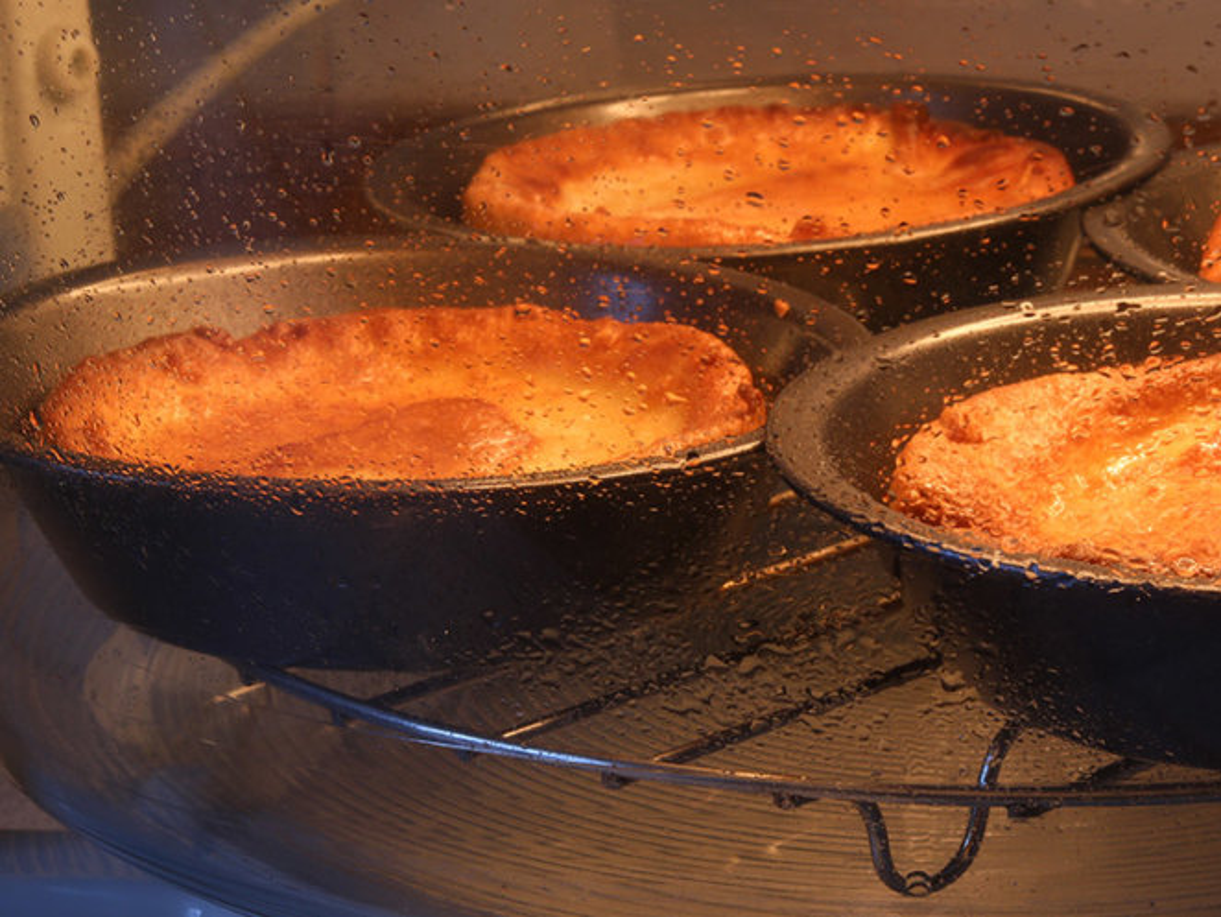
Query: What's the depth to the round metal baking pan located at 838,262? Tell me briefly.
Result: Somewhere near 386 mm.
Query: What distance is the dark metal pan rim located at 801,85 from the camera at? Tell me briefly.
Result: Approximately 371 mm.
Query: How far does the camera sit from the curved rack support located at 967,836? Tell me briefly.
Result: 352 mm, roughly.
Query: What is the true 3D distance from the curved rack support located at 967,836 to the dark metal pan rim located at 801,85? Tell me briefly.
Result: The distance is about 111 mm.
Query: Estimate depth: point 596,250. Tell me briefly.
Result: 401 mm or so.
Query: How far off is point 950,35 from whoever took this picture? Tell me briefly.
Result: It's 354 mm away.
